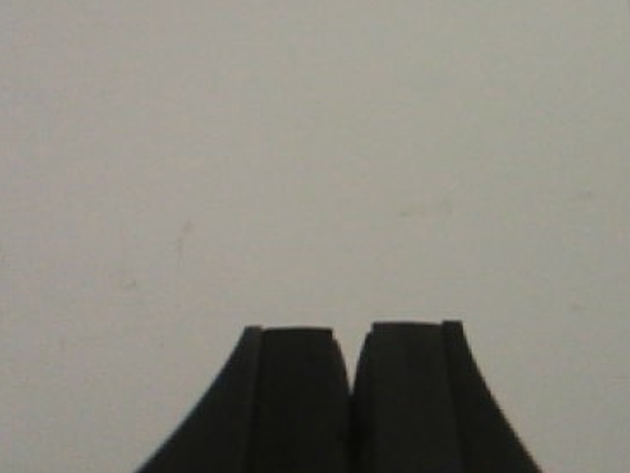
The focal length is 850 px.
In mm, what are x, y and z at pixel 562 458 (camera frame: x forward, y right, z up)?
(865, 248, -222)

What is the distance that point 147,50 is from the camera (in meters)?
0.850

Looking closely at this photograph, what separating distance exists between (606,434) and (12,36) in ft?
2.341

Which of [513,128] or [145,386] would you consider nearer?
[145,386]

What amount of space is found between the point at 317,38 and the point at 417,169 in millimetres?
173

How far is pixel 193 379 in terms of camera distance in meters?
0.813

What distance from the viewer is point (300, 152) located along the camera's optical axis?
2.829 feet

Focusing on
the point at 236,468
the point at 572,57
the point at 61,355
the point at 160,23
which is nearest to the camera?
the point at 236,468

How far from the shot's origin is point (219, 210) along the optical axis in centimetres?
84.1

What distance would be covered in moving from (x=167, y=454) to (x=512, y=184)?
84.3 centimetres

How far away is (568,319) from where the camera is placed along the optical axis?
88.7cm

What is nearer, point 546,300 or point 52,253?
point 52,253

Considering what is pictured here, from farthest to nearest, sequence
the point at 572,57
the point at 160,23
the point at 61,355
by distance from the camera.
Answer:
the point at 572,57 → the point at 160,23 → the point at 61,355

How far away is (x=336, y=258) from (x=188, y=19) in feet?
0.943

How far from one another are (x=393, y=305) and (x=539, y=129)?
25.3 cm

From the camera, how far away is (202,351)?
820 mm

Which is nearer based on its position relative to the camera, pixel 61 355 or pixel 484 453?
pixel 484 453

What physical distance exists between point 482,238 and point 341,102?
0.672 feet

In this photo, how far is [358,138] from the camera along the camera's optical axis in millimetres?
874

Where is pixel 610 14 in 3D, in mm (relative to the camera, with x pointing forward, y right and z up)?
(940, 335, 252)

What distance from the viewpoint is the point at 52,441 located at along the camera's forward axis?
0.789 meters

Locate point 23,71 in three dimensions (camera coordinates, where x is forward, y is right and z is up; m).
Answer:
(0.828, -0.282, 0.161)

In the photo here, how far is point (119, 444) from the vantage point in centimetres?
79.8
